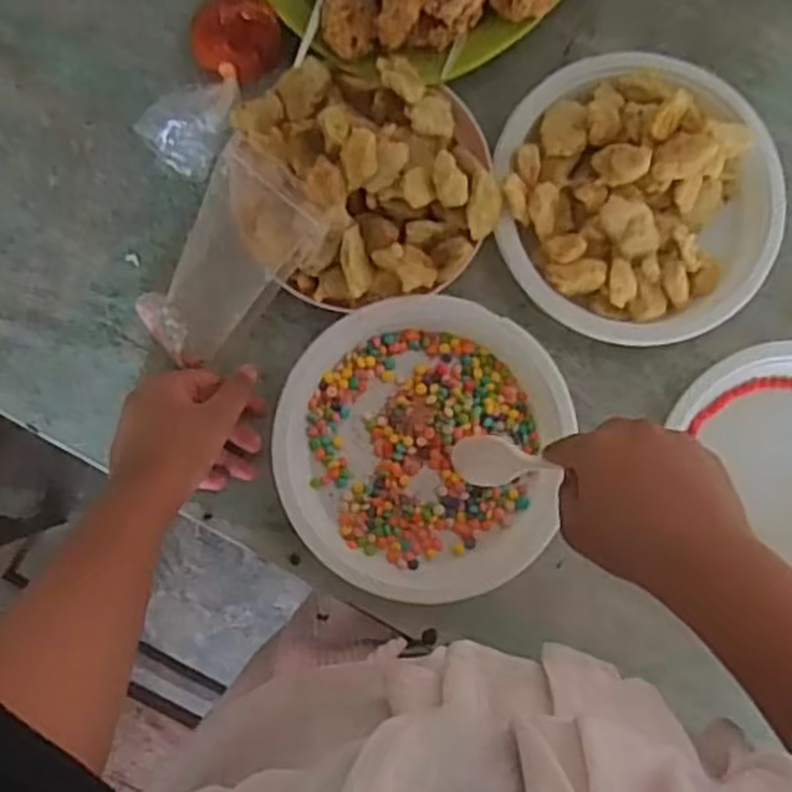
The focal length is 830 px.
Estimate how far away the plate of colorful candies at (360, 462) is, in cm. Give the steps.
Edges: (422, 296), (422, 605)
Real size ≈ 21.5 cm
Apparent size = 605 - 296 = 309 px
Distance from the camera = focal length × real size / apparent size = 830 × 21.5 / 309 = 57.8 cm
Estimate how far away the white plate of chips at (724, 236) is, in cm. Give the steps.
Edges: (640, 51), (640, 348)
Real size ≈ 20.9 cm
Apparent size = 348 - 51 = 297 px
Distance from the camera = focal length × real size / apparent size = 830 × 20.9 / 297 = 58.4 cm
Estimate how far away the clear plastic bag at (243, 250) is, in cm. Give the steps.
Edges: (286, 175), (162, 350)
Real size ≈ 14.4 cm
Apparent size = √((286 - 162)² + (350 - 175)²) = 214 px
Distance from the camera = focal length × real size / apparent size = 830 × 14.4 / 214 = 55.9 cm
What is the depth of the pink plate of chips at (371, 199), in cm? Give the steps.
Edges: (314, 56), (395, 297)
Real size ≈ 17.4 cm
Apparent size = √((395 - 314)² + (297 - 56)²) = 254 px
Distance from the camera = focal length × real size / apparent size = 830 × 17.4 / 254 = 56.9 cm
